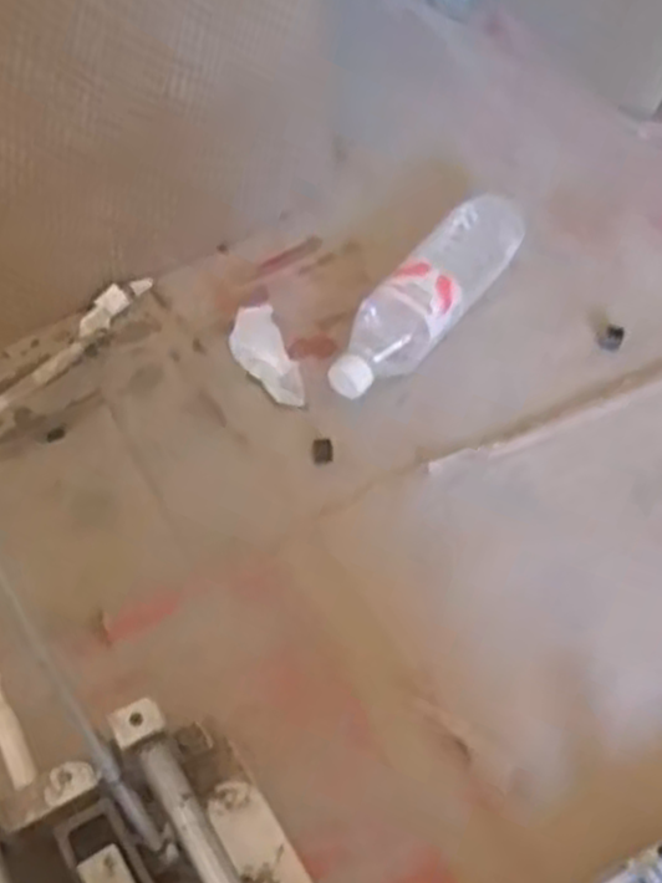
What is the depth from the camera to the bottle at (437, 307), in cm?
78.8
